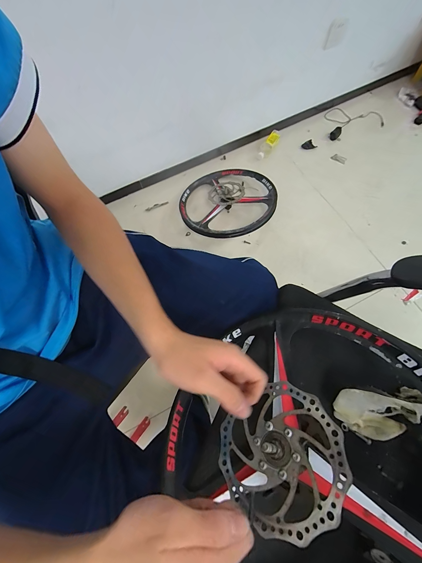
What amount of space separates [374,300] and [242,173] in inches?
31.58

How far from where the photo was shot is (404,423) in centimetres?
35.9

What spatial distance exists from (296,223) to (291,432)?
35.74 inches

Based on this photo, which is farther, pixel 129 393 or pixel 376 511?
pixel 129 393

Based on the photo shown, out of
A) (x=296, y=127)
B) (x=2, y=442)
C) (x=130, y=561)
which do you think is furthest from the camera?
(x=296, y=127)

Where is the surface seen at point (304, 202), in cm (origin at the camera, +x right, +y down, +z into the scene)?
(41.2, -35.0, 103.4)

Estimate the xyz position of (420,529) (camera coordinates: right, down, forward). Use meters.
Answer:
(0.205, 0.243, 0.229)

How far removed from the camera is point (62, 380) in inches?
14.06

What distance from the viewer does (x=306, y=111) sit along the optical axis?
1.21 metres

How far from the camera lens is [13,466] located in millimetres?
318

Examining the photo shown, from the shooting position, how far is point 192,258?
1.341 ft

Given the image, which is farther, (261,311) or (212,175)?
(212,175)

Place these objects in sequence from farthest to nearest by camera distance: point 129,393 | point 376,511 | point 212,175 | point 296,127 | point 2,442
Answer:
point 296,127 → point 212,175 → point 129,393 → point 2,442 → point 376,511

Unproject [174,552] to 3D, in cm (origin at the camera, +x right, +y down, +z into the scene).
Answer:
(-2.7, 20.1, 17.4)

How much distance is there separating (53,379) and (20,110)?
0.34 meters

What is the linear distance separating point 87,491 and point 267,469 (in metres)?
0.25

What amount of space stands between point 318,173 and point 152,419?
1339 mm

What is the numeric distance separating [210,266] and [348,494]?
1.113ft

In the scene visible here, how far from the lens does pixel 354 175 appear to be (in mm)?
1145

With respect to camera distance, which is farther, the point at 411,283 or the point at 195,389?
the point at 411,283

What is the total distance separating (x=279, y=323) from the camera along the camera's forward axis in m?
0.42

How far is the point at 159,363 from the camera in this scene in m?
0.24

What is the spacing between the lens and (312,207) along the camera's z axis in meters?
1.03
